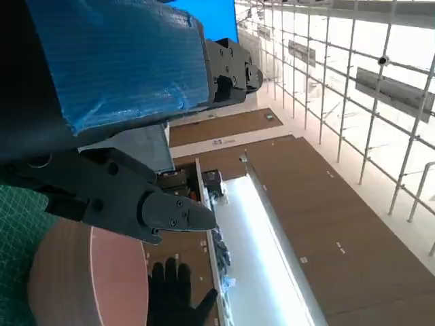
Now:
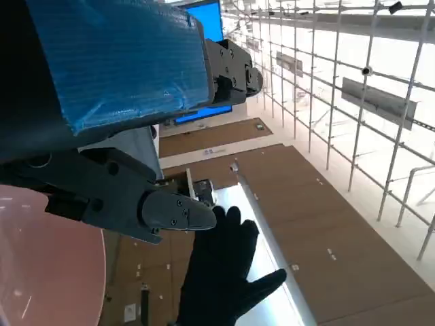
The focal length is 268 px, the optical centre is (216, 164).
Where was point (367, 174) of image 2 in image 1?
[379, 168]
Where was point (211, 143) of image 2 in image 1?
[221, 133]
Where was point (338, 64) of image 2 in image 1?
[353, 54]
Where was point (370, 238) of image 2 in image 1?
[381, 233]
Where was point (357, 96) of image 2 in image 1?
[371, 87]
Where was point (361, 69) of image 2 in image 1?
[378, 59]
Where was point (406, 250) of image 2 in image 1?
[417, 246]
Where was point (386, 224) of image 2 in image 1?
[397, 219]
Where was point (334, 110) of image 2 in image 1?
[347, 101]
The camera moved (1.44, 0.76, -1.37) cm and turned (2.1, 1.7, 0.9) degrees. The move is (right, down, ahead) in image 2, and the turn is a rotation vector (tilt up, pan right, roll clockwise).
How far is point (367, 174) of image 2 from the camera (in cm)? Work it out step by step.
Same point in image 1: (379, 168)
Lens distortion: small
Corrected for the turn = (379, 168) rotated by (-2.1, -1.7, -0.9) degrees = (369, 175)
Disparity in x = 369 - 367 = 2 px, too small to triangulate
Depth ≈ 319.5 cm
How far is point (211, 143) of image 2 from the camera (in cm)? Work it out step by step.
Same point in image 1: (221, 133)
Lens distortion: small
Corrected for the turn = (221, 133) rotated by (-2.1, -1.7, -0.9) degrees = (213, 143)
Disparity in x = 213 - 211 = 2 px, too small to triangulate
Depth ≈ 452.6 cm
